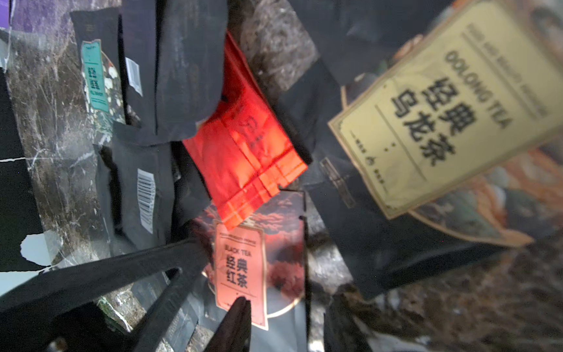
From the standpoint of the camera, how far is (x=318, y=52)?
0.079 metres

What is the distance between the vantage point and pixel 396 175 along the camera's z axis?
0.073m

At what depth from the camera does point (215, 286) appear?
140 millimetres

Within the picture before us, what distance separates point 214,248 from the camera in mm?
134

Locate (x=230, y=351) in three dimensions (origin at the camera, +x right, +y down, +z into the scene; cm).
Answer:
(-1.5, 4.7, 6.2)

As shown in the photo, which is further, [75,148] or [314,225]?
[75,148]

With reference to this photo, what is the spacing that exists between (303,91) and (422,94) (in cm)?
4.0

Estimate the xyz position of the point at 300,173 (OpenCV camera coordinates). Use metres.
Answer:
(0.007, -0.001, 0.084)

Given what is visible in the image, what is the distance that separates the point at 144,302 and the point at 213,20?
234 millimetres

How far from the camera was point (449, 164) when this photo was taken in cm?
6.4

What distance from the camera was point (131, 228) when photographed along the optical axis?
0.560ft

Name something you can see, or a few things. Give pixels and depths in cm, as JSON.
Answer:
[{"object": "salmon sachet", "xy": [239, 266], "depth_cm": 12.4}]

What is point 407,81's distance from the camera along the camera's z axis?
6.6 centimetres

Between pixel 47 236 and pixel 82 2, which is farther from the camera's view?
pixel 47 236

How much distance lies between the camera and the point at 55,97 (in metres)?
0.260

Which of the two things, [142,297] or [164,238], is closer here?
[164,238]

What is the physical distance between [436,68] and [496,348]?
81 millimetres
